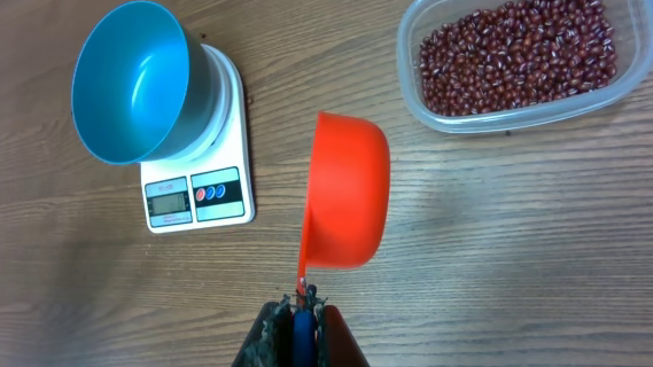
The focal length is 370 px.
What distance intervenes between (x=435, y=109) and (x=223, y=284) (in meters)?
0.30

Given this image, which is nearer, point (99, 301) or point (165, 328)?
point (165, 328)

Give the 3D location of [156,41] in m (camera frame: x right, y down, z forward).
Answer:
(-0.194, -0.162, 0.418)

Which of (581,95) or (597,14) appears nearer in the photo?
(581,95)

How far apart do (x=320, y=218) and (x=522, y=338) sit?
27.8 cm

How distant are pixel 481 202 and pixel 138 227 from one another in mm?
414

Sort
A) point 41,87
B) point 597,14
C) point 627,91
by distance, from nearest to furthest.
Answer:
point 627,91
point 597,14
point 41,87

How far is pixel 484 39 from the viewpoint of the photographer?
30.4 cm

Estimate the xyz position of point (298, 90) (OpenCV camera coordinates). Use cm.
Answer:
(-3.0, -10.2, 40.8)

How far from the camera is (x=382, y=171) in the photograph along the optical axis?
0.407ft

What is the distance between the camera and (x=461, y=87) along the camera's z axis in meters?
0.30

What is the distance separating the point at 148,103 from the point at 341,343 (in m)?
0.44

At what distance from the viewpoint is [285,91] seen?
1.360 feet

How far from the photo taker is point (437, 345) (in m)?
0.33

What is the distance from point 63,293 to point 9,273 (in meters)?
0.14

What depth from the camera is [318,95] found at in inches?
15.71

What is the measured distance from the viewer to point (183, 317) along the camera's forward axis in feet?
1.45

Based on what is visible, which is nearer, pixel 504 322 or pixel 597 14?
pixel 597 14

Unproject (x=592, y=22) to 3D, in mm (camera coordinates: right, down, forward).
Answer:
(195, -118, 279)

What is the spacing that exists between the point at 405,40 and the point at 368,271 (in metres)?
0.21

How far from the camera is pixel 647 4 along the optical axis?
0.24 metres

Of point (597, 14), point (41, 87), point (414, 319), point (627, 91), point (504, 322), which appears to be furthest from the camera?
point (41, 87)

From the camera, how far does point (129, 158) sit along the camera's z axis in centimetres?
38.4
